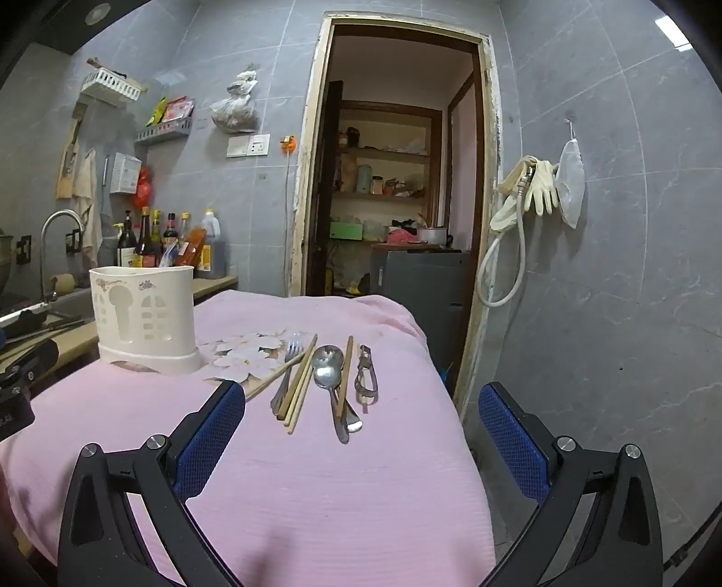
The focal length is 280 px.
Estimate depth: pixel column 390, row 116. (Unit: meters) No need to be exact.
2.05
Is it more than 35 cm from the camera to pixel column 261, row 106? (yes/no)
Yes.
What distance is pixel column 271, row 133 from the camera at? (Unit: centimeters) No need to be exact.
89
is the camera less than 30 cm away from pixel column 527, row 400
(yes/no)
No.
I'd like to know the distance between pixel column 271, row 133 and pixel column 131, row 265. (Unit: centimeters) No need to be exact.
72
